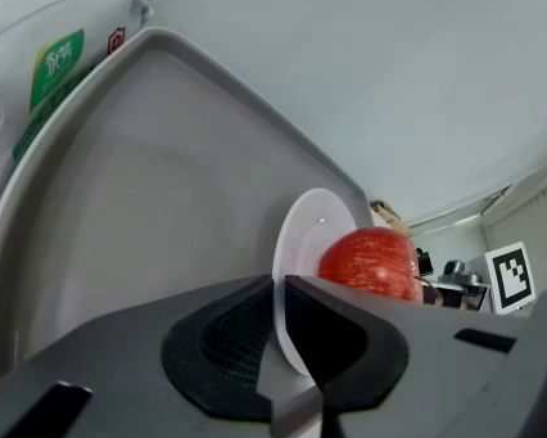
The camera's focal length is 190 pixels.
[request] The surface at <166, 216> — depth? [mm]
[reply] 96mm
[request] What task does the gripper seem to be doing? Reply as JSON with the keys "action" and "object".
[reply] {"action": "gripping or moving", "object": "white plate"}
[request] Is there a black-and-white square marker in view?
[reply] Yes, there is a black-and-white square marker on the right side of the picture.
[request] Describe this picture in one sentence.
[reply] A gripper with black fingertips holds the edge of a white dish over a grey tray, with a red apple beside the dish and a plastic package at the upper left.
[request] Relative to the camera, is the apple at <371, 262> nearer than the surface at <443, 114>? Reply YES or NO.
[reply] YES
